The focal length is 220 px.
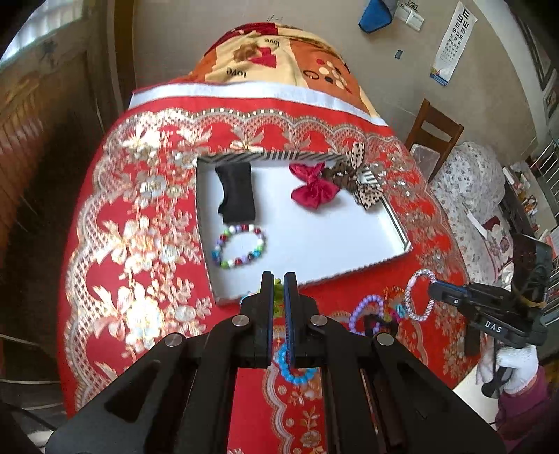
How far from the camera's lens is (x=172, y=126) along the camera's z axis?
14.21 inches

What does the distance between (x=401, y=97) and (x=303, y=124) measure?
0.773 m

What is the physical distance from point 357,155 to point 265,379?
0.405 metres

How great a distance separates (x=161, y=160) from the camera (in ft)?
1.107

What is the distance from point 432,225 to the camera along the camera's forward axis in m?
0.434

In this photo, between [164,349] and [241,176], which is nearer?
[164,349]

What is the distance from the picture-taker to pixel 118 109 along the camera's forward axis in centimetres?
51.0

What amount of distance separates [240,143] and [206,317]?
0.320 meters

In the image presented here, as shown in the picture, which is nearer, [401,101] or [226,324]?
[226,324]

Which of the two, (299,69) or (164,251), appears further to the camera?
(299,69)

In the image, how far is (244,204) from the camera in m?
0.296

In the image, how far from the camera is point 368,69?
66.0 centimetres

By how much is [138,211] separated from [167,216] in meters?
0.052

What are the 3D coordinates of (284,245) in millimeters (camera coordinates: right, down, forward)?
(12, 24, 308)

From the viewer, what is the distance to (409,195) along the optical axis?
0.466 m

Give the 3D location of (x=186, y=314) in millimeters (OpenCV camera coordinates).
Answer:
(-109, 104, 230)

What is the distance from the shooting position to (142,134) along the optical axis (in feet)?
1.125

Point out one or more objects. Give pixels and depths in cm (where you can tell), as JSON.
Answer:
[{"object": "multicoloured bead bracelet", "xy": [239, 246]}, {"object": "wooden chair", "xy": [433, 136], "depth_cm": 85.4}, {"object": "purple bead bracelet", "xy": [367, 307]}, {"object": "red bow", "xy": [313, 192], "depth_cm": 35.1}, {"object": "leopard bow", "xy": [353, 175], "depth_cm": 39.2}, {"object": "white tray", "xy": [332, 244], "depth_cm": 32.9}]
